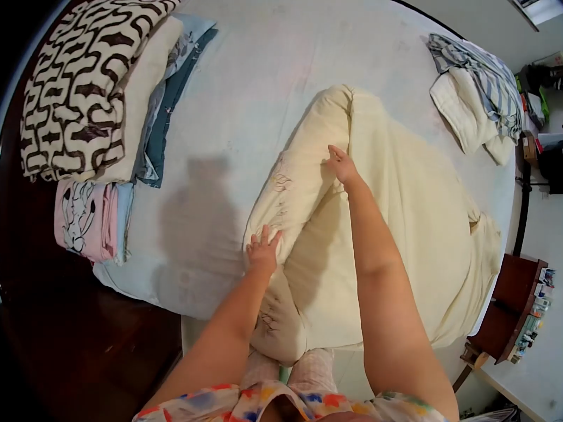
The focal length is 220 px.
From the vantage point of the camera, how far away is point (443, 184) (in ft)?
2.158

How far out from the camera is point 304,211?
26.09 inches

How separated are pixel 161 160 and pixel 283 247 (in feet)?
1.830

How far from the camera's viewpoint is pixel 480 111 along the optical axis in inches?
20.94

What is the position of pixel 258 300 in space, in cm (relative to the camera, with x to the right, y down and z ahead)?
(-5.3, 19.4, 44.1)

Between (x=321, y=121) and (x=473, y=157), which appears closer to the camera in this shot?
(x=321, y=121)

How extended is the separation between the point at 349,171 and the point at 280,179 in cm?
21.3

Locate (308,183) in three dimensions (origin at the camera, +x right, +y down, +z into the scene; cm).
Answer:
(7.8, -8.0, 63.5)

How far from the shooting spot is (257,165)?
0.720 meters

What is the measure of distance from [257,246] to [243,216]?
0.419ft

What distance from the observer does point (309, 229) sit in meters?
0.695

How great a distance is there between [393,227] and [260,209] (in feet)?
1.414

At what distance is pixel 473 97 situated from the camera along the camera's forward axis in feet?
1.744

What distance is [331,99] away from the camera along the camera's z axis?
570mm

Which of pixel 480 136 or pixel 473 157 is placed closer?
pixel 480 136

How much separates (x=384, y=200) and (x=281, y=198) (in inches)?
12.53

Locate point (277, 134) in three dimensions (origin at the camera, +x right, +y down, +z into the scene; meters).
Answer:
(-0.018, -0.263, 0.719)

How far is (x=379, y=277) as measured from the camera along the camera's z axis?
307 mm

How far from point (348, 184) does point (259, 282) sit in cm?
30.9

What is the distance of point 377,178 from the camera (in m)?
0.625
